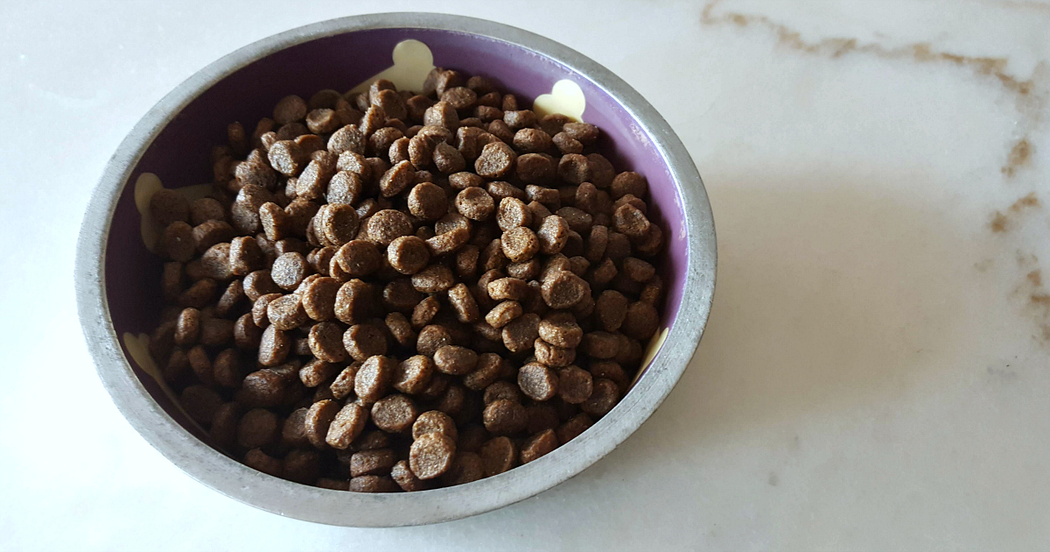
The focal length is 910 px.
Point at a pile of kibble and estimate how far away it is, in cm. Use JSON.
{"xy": [406, 287], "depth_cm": 24.1}
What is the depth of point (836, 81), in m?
0.342
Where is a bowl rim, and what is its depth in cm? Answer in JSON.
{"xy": [416, 501], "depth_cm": 20.3}
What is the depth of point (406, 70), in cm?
29.0
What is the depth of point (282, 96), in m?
0.284
